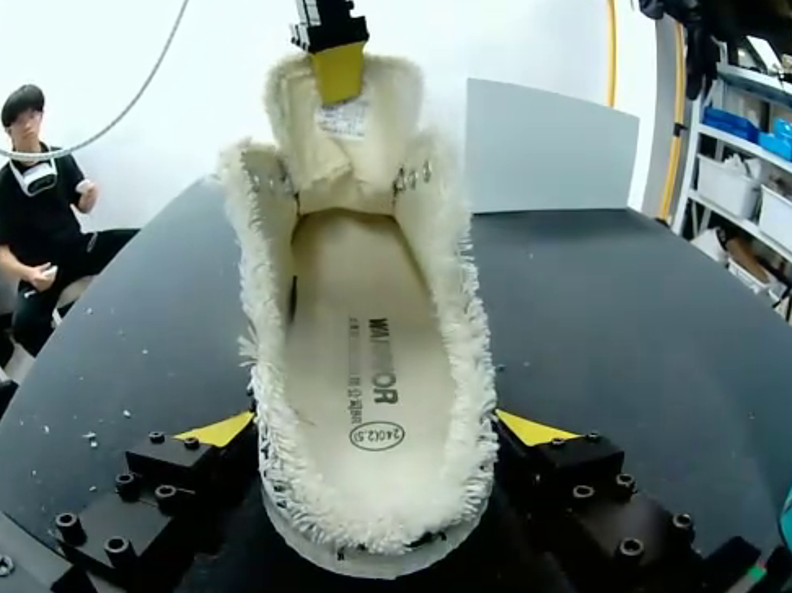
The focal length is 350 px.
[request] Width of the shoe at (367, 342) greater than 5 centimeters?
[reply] yes
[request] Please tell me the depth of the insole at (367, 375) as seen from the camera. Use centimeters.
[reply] 12.2 centimeters
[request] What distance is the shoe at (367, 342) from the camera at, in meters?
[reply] 0.130 meters
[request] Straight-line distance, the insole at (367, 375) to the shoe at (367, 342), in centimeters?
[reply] 1.4 centimeters
